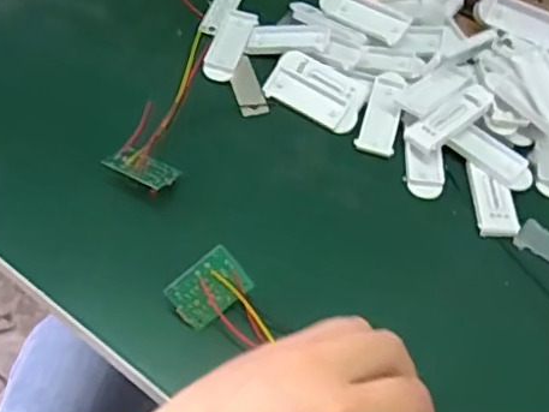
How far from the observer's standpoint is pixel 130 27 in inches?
17.73

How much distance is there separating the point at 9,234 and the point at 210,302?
114 mm

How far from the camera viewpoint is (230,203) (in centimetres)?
37.5

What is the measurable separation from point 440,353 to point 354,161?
0.386ft

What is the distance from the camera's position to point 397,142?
0.404 meters

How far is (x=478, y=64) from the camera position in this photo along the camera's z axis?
423mm

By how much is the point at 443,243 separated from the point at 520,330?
5.9 cm

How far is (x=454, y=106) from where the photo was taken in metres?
0.401

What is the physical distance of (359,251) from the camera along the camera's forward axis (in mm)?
369

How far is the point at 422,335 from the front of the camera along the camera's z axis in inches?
13.72

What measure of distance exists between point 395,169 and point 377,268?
6.4 centimetres

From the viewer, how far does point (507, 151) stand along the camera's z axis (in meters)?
0.396

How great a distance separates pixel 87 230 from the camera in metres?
0.362

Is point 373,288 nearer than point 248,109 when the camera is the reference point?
Yes

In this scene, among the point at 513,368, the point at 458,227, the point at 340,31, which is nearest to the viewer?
the point at 513,368

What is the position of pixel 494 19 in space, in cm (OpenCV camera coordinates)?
(13.7, -11.6, 43.6)

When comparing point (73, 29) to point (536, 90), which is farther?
point (73, 29)

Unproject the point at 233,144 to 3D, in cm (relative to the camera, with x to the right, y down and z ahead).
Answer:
(-2.3, -3.5, 39.7)

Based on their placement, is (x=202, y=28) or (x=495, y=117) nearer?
(x=495, y=117)

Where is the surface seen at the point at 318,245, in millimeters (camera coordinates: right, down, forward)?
(23, 21, 369)

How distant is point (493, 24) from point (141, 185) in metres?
0.241

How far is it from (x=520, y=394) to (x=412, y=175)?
129 mm

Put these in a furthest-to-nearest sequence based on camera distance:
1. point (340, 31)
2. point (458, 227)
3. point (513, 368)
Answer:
point (340, 31) → point (458, 227) → point (513, 368)
